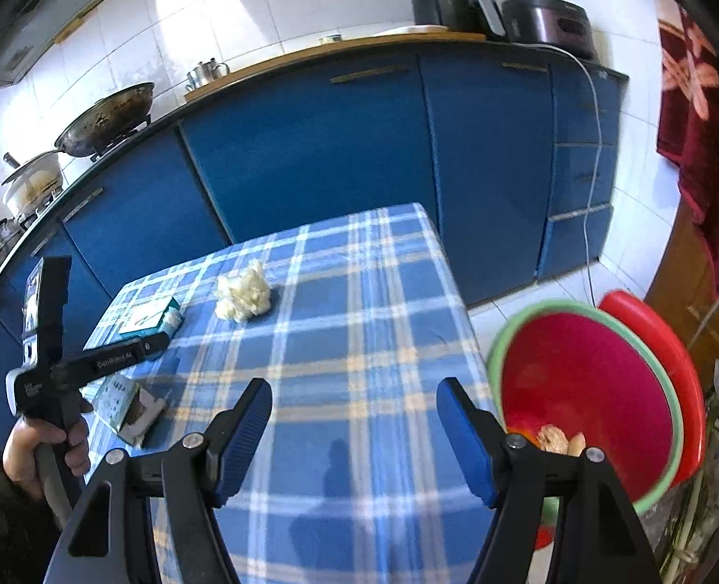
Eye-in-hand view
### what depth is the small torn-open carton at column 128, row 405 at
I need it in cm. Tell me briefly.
Somewhere near 18.9 centimetres.

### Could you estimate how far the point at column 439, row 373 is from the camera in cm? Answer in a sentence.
The point at column 439, row 373 sits about 19.4 centimetres away.

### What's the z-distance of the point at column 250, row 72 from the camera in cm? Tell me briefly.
37.3 centimetres, roughly.

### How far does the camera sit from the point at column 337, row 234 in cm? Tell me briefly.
36.0 centimetres, roughly.

